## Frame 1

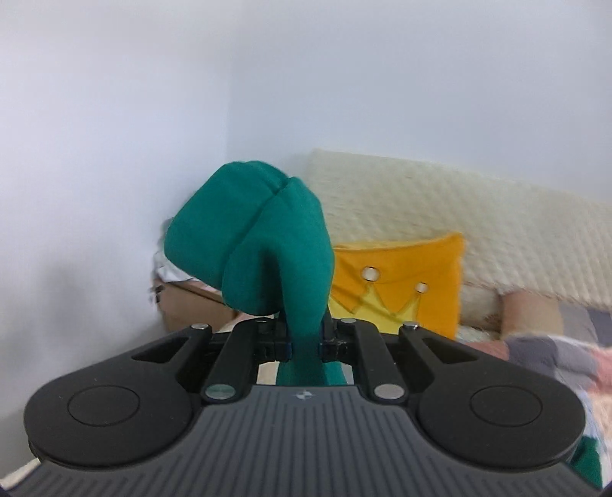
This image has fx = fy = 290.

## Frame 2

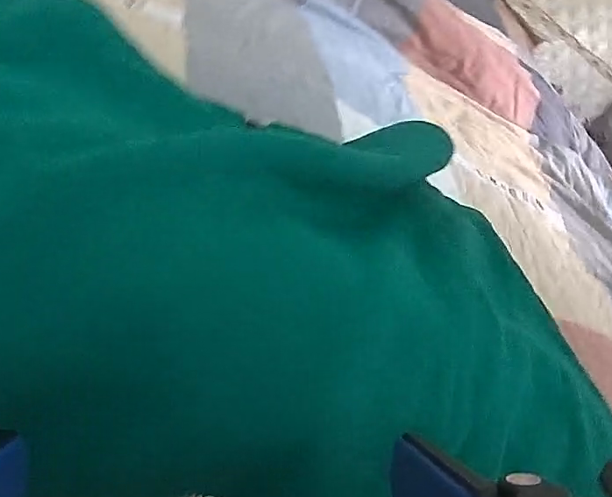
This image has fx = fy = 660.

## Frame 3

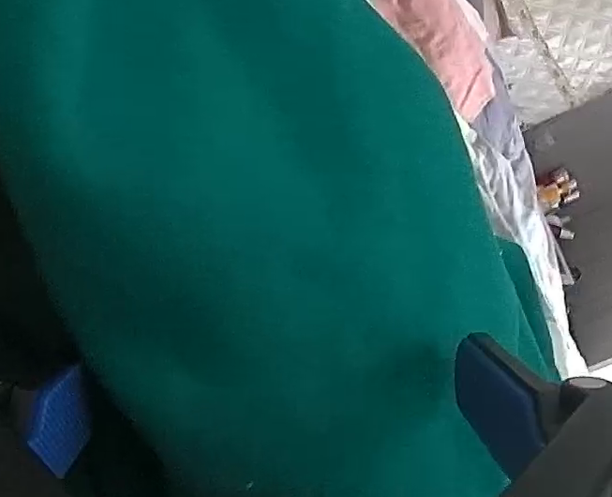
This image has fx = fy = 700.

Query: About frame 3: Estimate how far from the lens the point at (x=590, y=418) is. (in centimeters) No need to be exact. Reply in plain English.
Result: It's 9 cm away.
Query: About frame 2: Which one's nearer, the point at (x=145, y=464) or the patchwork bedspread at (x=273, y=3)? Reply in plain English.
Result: The point at (x=145, y=464) is nearer the lens.
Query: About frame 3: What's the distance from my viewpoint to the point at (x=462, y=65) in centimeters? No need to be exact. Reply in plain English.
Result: It's roughly 94 cm from the lens.
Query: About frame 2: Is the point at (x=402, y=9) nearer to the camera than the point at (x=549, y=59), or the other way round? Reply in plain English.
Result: the point at (x=402, y=9)
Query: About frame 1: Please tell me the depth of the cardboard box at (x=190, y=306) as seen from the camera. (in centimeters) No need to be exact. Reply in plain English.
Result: That's 93 cm.
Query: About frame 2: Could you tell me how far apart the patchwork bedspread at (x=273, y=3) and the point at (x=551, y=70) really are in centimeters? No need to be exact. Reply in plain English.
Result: It's about 81 cm.
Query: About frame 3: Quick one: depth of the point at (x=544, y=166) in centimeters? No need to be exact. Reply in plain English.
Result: I'd say 164 cm.
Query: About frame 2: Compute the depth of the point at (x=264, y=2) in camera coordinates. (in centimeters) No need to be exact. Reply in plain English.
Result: The camera is 70 cm from the point at (x=264, y=2).
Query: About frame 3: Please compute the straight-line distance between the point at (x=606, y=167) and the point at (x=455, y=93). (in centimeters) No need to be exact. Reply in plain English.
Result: Approximately 90 cm.
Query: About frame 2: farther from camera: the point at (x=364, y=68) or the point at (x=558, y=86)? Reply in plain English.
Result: It's the point at (x=558, y=86).
